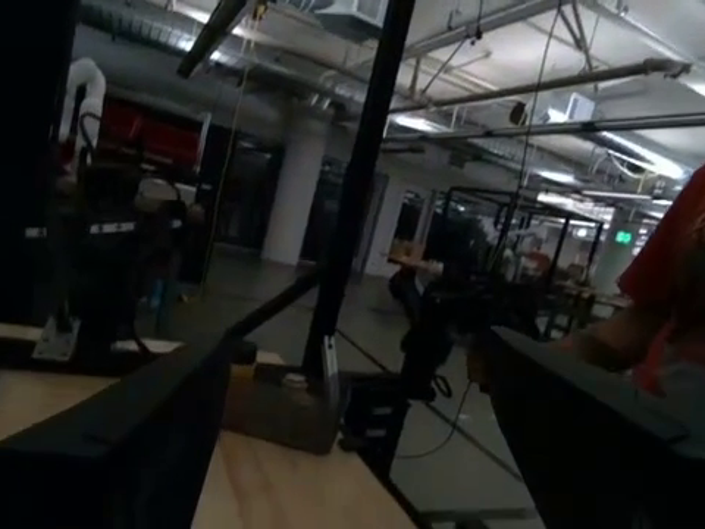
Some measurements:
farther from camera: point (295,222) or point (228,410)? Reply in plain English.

In this photo, of point (295,222) and point (228,410), the more distant one is point (295,222).

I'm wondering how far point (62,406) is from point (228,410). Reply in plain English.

As the crow flies, point (228,410) to point (62,406) is 0.21 m.

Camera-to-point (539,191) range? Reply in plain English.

The z-distance from the camera to point (539,191) is 5.66 m.

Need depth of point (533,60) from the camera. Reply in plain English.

In this image, the depth of point (533,60) is roughly 5.04 m.

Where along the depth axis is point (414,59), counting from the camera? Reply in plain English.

Measured from the camera, point (414,59) is 5.44 m away.

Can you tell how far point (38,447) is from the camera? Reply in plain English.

From the lens, point (38,447) is about 0.05 m away.

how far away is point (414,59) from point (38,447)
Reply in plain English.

Straight-line distance, point (38,447) to point (414,59): 5.92 m.

